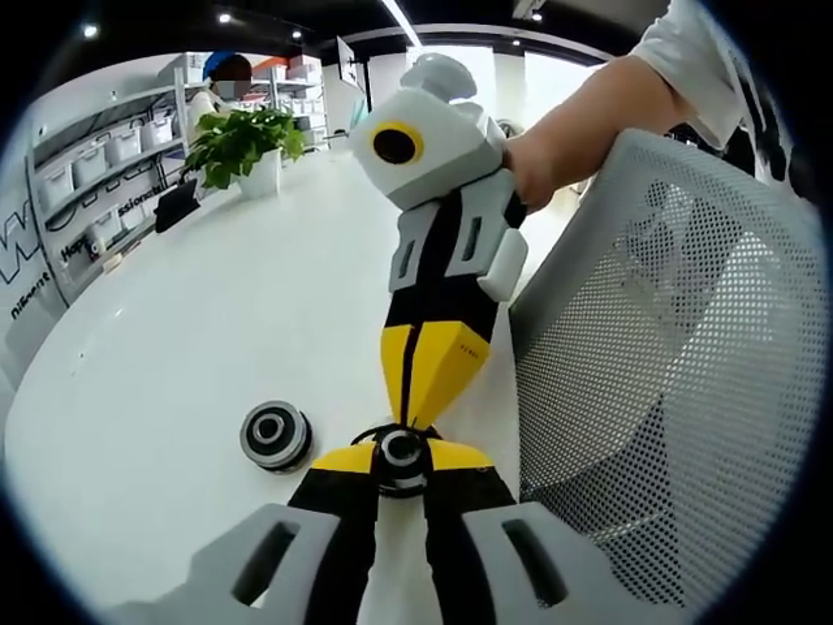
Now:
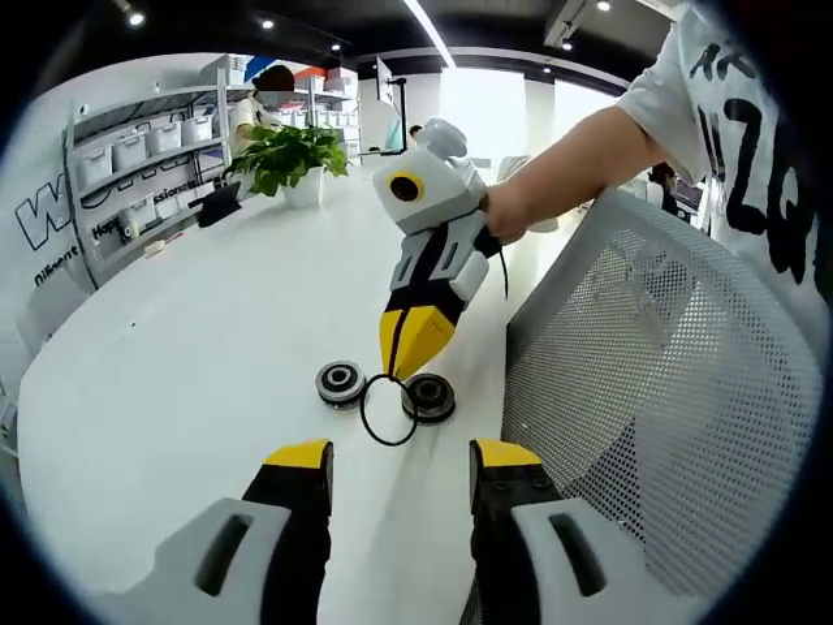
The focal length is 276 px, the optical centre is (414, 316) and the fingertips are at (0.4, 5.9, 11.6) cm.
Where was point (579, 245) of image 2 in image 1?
[596, 211]
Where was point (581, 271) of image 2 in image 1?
[605, 242]
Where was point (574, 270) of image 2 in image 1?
[593, 240]
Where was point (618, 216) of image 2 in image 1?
[648, 166]
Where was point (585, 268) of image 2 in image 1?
[610, 239]
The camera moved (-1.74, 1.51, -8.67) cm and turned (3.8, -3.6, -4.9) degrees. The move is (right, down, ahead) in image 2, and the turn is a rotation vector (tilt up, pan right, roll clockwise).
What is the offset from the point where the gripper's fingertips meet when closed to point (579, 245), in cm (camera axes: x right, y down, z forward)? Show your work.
In image 1: (596, 211)
Lens distortion: too large to triangulate
Estimated depth ≈ 24.0 cm
Right of the camera ≈ 17.0 cm
Down from the camera ≈ -7.3 cm
From the fingertips = (right, down, depth) - fingertips = (17.0, -7.3, 24.0) - (0.4, 5.9, 11.6) = (16.6, -13.2, 12.4) cm
Between the fingers? no
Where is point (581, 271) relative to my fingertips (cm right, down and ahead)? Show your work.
In image 1: (605, 242)
Lens distortion: too large to triangulate
Estimated depth ≈ 23.0 cm
Right of the camera ≈ 16.2 cm
Down from the camera ≈ -4.4 cm
From the fingertips = (right, down, depth) - fingertips = (16.2, -4.4, 23.0) - (0.4, 5.9, 11.6) = (15.8, -10.3, 11.4) cm
Between the fingers? no
